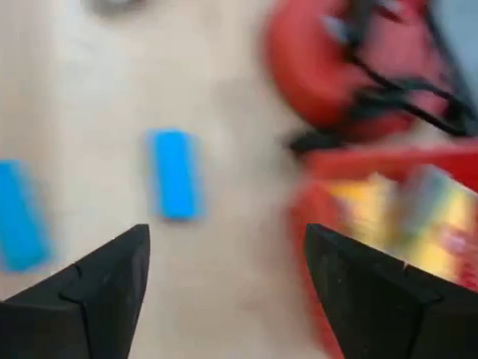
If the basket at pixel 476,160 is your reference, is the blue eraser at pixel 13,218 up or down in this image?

down

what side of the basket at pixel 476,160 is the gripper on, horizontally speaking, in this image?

left

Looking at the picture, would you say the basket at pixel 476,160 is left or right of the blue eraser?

right

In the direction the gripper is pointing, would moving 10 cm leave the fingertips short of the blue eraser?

no

